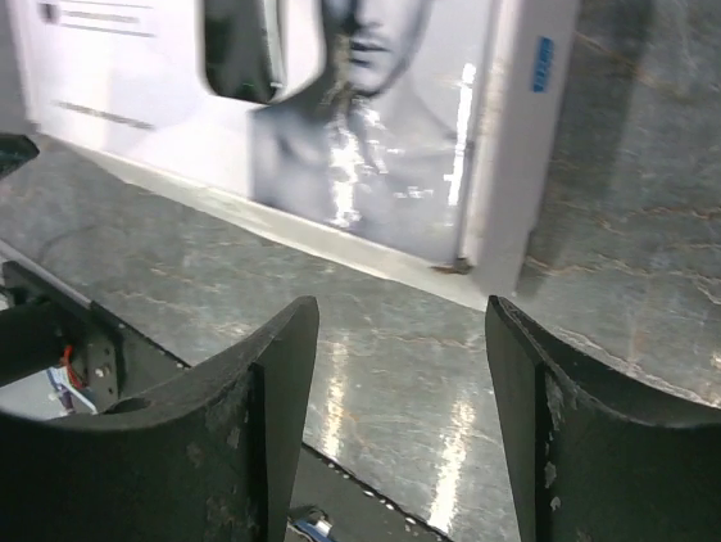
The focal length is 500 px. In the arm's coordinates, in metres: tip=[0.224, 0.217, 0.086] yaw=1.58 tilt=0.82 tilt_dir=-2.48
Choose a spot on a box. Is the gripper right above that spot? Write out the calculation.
Box: pixel (338, 90)
Spot straight below the gripper: (431, 292)
Error right in the image ≈ -0.029 m
Error up in the image ≈ 0.063 m
Image right, in the arm's axes = (cos(yaw), sin(yaw)) = (cos(1.58), sin(1.58)) = (-0.009, 1.000)
Image up, in the arm's axes = (-sin(yaw), cos(yaw)) = (-1.000, -0.009)
Move = error right × image right + error up × image up = -0.029 × (-0.009, 1.000) + 0.063 × (-1.000, -0.009) = (-0.063, -0.030) m
Target = tip + move = (0.224, 0.217) + (-0.063, -0.030) = (0.161, 0.187) m
Length of the move = √((-0.063)² + (-0.030)²) = 0.070 m
Lined up (within 0.02 m)? 0.070 ≥ 0.02, so no
